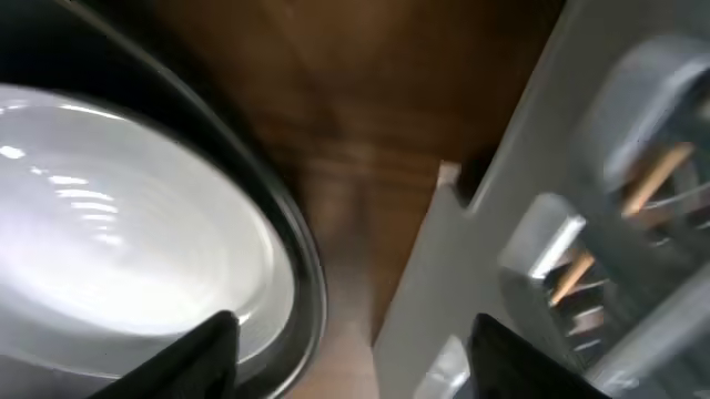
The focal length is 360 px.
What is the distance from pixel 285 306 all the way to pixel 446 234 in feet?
0.340

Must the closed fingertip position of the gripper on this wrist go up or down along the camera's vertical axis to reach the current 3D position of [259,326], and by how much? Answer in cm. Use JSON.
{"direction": "down", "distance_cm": 4.4}

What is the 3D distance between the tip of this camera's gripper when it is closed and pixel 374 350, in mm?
170

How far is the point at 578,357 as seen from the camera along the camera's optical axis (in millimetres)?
87

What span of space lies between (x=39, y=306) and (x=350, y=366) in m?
0.200

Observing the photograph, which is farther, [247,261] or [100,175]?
[247,261]

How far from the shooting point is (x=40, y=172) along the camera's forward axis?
0.149m

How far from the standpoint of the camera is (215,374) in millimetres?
81

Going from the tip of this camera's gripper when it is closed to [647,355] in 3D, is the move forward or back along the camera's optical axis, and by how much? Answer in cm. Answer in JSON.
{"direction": "back", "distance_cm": 2.2}

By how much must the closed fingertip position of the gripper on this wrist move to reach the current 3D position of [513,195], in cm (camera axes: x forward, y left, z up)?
(2.8, -5.5, 3.6)

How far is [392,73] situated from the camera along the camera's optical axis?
0.451ft

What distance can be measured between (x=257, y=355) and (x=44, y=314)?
12.8 centimetres

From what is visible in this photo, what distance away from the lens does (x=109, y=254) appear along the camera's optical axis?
0.607ft

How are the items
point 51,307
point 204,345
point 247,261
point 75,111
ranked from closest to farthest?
1. point 204,345
2. point 75,111
3. point 247,261
4. point 51,307

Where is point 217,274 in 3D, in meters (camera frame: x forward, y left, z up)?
(0.195, 0.073, -0.041)

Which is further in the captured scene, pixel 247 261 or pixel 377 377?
pixel 377 377

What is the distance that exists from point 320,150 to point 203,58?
5.7 cm

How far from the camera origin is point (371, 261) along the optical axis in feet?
0.651

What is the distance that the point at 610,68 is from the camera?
0.092 meters

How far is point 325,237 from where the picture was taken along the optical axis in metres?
0.187

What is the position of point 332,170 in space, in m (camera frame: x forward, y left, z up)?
(0.163, 0.009, 0.013)

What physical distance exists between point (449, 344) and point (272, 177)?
10.0cm

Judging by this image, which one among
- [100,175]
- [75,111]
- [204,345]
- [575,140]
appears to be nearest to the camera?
[204,345]

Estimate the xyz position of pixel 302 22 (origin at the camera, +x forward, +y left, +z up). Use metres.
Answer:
(0.125, 0.017, 0.061)

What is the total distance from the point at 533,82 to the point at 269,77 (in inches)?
3.92

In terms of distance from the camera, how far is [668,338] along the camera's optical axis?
6.9 centimetres

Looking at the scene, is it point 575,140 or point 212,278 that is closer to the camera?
point 575,140
